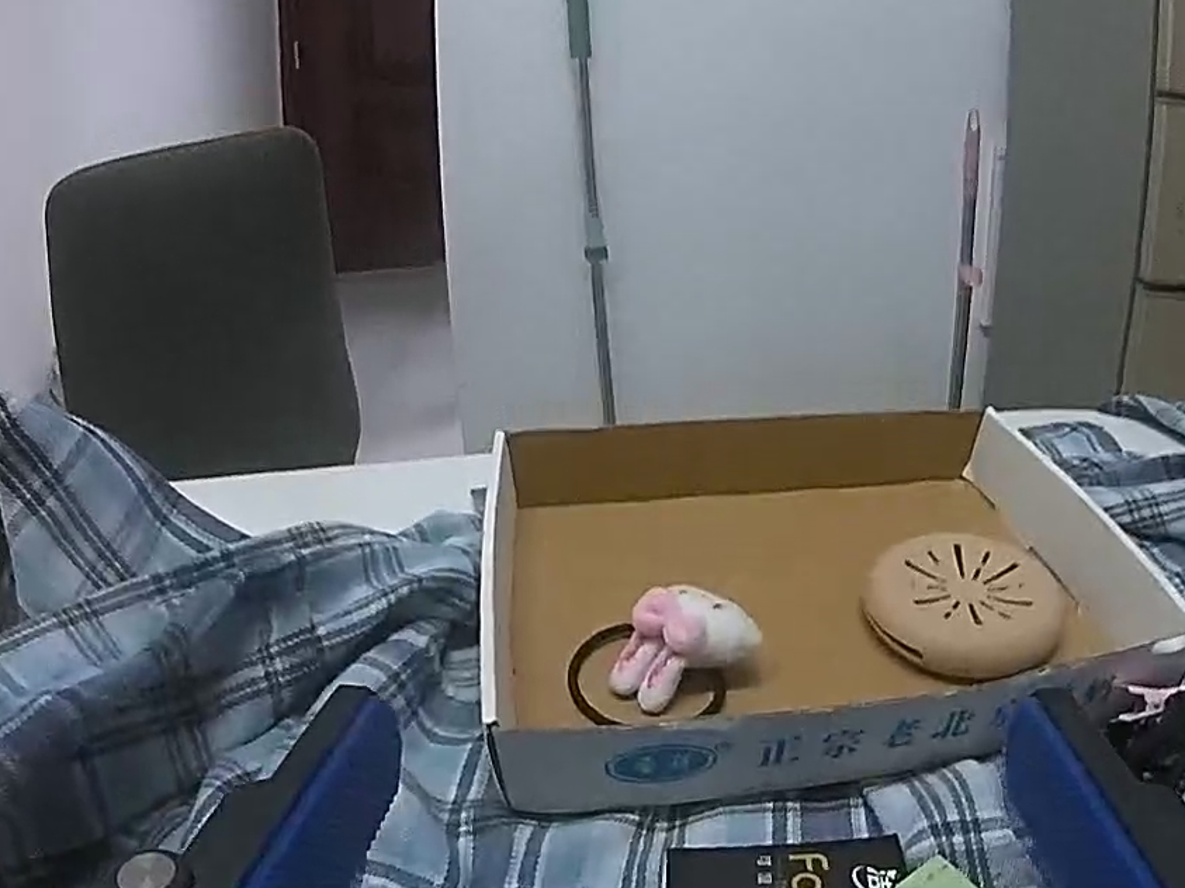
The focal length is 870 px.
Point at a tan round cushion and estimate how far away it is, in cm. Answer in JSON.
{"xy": [966, 604], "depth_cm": 32.1}
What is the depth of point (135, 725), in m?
0.222
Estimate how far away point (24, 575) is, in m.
0.206
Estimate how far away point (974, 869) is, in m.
0.216
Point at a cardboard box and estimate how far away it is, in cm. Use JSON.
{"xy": [778, 516], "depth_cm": 40.0}
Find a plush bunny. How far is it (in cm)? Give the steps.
Position in the image: (685, 624)
Edge pixels: (609, 681), (732, 602)
Apparent span = √((732 − 609)² + (681 − 602)²) = 146 px
True span ≈ 5.1 cm
Depth = focal length × true span / apparent span = 870 × 5.1 / 146 = 30.4 cm
